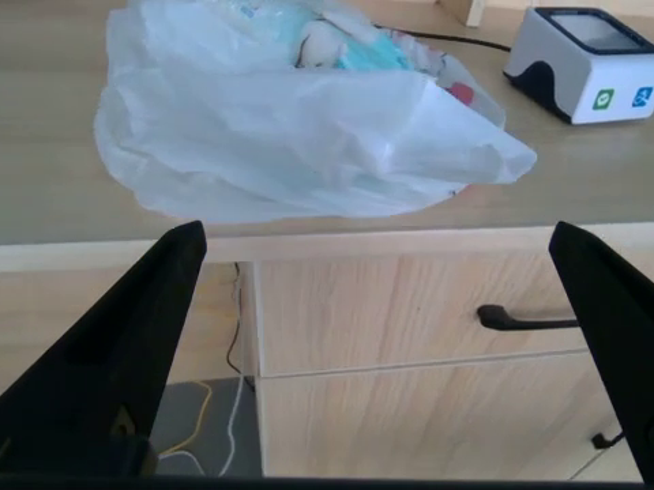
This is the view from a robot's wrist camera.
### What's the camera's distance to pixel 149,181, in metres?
0.248

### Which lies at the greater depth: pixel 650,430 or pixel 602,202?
pixel 602,202

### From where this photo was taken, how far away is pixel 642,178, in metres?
0.340

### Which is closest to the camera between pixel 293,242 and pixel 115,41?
pixel 293,242

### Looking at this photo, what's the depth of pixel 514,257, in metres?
0.296

